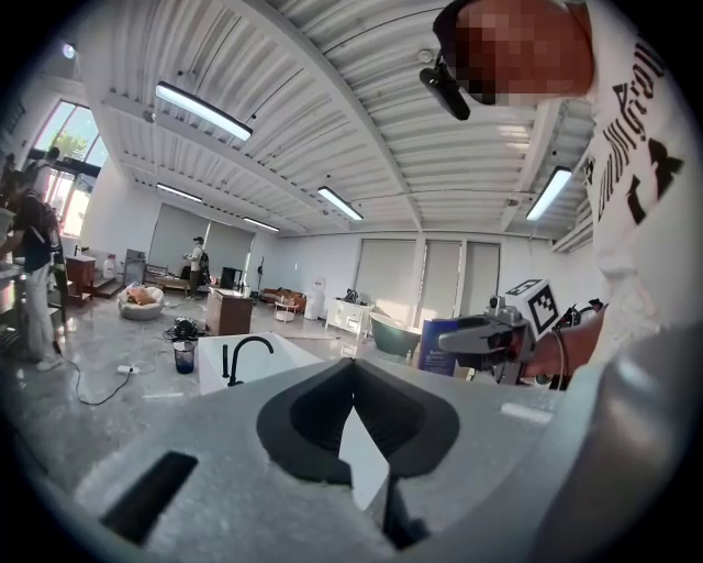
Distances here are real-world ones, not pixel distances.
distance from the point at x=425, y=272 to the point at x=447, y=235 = 0.99 m
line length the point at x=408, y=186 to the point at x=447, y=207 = 0.97 m
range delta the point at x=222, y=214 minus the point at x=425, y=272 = 0.60 m
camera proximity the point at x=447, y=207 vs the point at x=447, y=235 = The point at x=447, y=207
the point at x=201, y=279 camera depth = 4.14 m
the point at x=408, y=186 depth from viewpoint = 2.43 m
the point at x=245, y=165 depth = 2.05 m
